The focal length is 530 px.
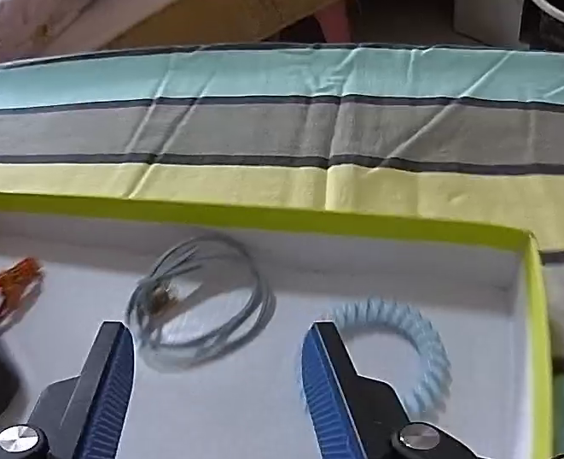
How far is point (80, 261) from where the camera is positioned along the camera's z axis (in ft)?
0.76

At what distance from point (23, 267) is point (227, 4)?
0.72 m

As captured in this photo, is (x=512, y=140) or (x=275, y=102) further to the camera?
(x=275, y=102)

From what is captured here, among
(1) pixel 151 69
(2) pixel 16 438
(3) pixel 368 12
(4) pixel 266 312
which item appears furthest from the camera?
(3) pixel 368 12

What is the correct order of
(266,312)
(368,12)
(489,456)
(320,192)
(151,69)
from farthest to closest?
(368,12)
(151,69)
(320,192)
(266,312)
(489,456)

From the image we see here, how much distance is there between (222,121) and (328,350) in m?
0.21

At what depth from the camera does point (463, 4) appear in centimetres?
116.8

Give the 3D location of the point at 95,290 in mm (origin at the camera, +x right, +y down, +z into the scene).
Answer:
(-82, 28, 222)

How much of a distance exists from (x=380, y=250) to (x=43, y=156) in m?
0.21

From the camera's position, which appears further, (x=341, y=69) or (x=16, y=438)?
(x=341, y=69)

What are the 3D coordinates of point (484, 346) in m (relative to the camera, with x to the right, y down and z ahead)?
(0.076, 0.044, 0.183)

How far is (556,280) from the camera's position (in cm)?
19.8

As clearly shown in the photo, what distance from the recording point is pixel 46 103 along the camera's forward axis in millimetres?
334

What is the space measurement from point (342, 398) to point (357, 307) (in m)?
0.10

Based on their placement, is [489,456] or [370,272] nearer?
[489,456]

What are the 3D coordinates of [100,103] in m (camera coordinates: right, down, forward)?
(-0.118, -0.082, 0.322)

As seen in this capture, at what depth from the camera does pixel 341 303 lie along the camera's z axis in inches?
7.95

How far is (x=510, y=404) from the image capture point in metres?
0.17

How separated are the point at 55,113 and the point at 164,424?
23.7 cm

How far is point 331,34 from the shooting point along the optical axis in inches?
45.87

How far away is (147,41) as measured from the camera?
0.76 metres

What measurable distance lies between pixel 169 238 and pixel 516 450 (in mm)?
161

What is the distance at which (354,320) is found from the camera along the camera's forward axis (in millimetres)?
194
